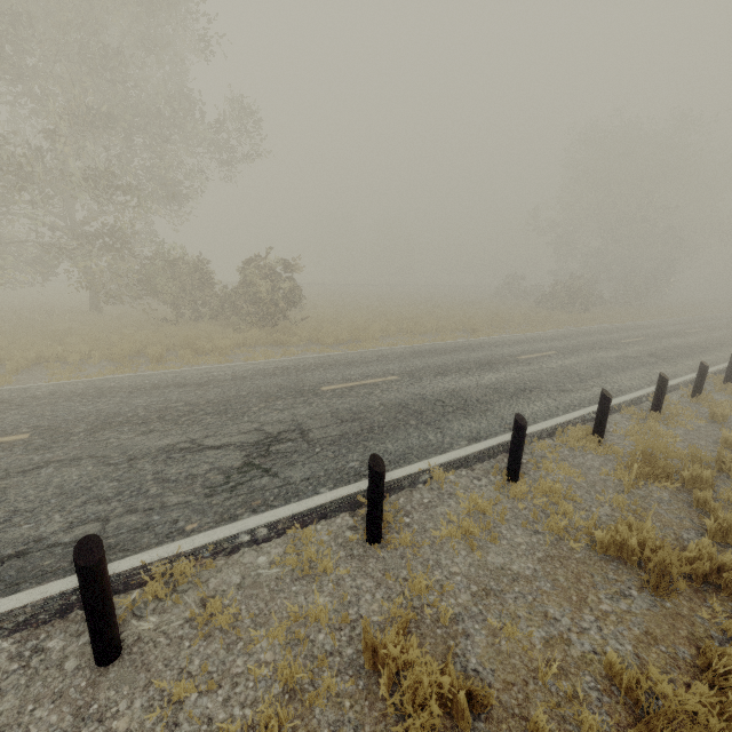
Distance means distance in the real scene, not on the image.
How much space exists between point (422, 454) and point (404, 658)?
11.4 feet

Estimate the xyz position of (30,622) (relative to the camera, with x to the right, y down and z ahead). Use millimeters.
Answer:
(-2852, 2181, 3109)

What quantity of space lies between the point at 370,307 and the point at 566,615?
23.5m

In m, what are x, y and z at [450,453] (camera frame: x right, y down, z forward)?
(1.39, 1.45, 6.06)

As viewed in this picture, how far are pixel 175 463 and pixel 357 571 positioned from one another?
3.11 meters

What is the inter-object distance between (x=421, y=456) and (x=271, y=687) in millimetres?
3650

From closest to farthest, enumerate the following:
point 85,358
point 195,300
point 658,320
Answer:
point 85,358 < point 195,300 < point 658,320

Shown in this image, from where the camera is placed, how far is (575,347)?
14.7m

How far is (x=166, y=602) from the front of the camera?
11.1ft

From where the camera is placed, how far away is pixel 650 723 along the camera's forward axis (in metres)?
2.48

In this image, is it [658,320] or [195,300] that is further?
[658,320]

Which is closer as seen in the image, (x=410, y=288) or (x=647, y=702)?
(x=647, y=702)

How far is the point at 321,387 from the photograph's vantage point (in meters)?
8.72

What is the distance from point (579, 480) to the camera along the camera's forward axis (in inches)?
223

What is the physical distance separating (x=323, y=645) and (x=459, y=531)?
1961 millimetres

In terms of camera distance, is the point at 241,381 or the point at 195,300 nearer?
the point at 241,381

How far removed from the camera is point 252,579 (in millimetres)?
3686

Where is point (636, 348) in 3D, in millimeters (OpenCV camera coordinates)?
(11097, -727, 15016)

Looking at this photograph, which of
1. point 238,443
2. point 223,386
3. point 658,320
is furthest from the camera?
point 658,320

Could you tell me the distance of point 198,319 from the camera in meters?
18.4

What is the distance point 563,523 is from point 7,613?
18.4 ft

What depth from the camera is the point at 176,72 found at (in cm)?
1830

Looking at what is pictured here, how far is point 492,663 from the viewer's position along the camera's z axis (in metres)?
2.99
